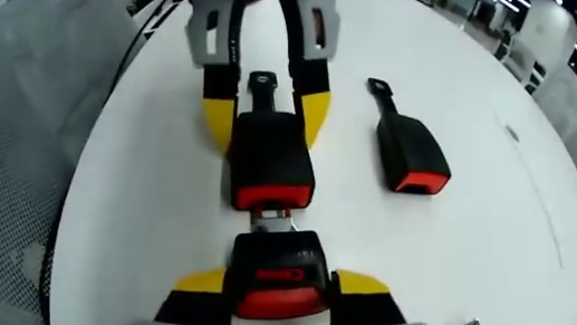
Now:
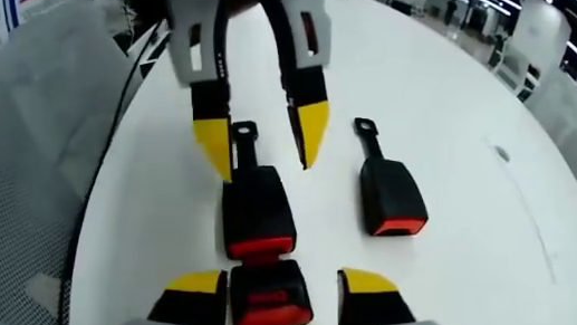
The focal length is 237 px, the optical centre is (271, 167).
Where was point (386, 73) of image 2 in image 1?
[397, 45]
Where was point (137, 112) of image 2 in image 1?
[140, 72]
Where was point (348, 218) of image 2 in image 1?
[367, 173]
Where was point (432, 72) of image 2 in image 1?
[442, 49]
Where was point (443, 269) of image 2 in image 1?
[466, 236]
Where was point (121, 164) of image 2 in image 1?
[120, 121]
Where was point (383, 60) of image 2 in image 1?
[393, 34]
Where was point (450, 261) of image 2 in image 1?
[472, 229]
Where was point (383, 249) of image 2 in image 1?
[403, 206]
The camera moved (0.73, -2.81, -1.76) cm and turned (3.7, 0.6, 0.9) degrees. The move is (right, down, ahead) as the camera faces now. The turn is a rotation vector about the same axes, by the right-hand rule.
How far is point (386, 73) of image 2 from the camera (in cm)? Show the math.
Match in image 1: (397, 45)
Lens distortion: too large to triangulate
Estimated depth: about 39.1 cm
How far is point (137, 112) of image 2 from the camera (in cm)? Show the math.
Match in image 1: (140, 72)
Lens distortion: too large to triangulate
Estimated depth: about 27.8 cm
